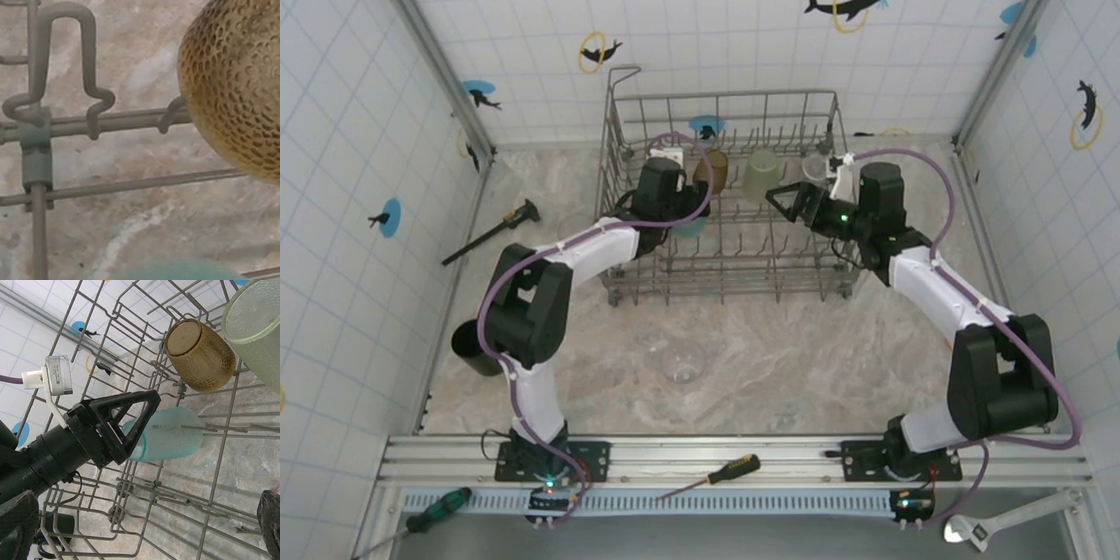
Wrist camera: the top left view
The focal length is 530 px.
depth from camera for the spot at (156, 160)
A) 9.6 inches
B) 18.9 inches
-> A)
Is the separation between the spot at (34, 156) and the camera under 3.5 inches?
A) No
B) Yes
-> A)
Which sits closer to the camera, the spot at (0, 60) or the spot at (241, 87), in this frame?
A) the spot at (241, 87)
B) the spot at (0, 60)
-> A)
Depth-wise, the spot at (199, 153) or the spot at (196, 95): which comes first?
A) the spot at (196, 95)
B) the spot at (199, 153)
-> A)
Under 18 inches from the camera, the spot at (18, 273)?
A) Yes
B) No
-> A)
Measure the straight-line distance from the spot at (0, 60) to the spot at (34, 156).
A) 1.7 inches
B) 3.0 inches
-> A)
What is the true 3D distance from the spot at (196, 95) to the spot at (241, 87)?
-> 0.8 inches
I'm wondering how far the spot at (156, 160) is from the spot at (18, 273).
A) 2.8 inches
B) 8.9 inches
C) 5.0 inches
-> A)
